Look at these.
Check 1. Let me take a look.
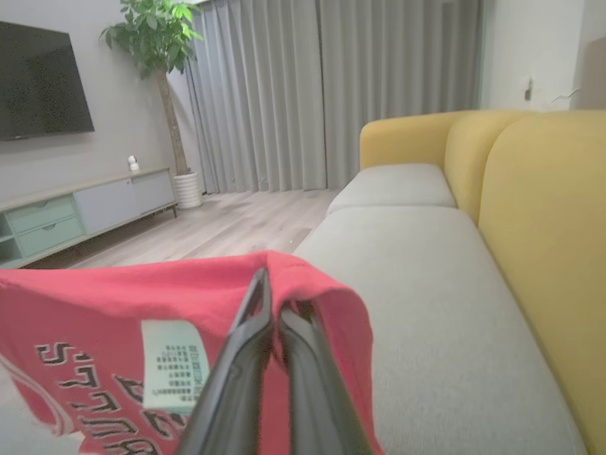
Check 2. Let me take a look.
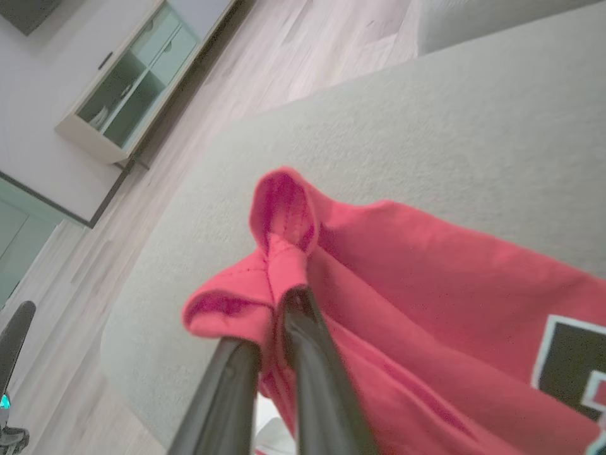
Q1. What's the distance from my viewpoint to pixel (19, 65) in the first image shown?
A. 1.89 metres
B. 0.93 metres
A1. A

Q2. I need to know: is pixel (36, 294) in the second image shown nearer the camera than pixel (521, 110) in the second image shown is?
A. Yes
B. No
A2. B

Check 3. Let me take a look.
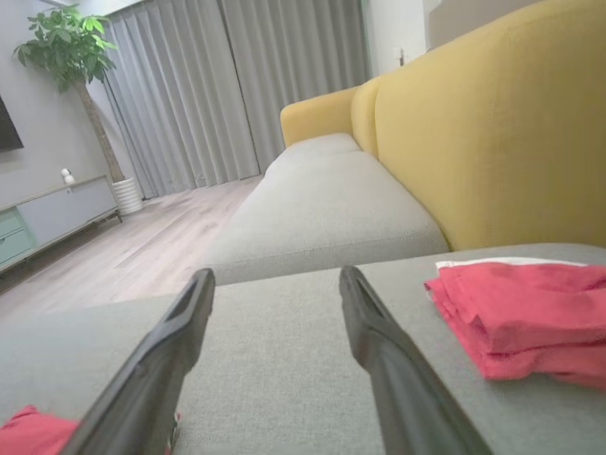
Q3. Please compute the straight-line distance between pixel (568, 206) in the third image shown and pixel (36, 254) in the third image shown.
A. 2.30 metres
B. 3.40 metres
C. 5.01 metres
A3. B

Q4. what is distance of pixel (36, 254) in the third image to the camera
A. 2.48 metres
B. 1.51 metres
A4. A

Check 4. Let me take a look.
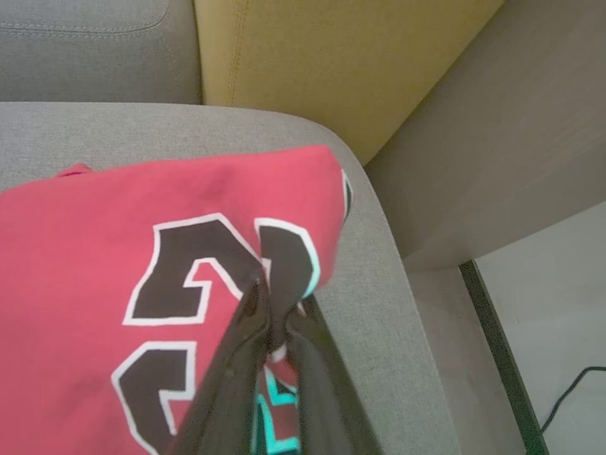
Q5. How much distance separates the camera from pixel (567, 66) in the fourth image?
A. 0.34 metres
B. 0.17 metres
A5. A

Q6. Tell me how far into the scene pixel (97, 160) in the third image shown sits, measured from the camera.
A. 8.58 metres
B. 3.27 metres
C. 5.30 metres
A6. B

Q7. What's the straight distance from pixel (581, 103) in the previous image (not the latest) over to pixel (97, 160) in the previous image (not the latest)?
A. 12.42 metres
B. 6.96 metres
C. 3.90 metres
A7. C

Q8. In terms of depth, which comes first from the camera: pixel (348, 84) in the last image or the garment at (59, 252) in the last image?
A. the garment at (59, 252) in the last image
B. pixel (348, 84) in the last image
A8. A

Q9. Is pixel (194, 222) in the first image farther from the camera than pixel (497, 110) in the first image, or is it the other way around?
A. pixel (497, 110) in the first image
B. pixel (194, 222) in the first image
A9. B

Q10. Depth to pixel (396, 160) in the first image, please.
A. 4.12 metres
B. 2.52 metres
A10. B

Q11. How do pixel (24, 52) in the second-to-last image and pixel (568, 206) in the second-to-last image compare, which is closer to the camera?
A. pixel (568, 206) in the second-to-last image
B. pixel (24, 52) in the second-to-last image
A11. A

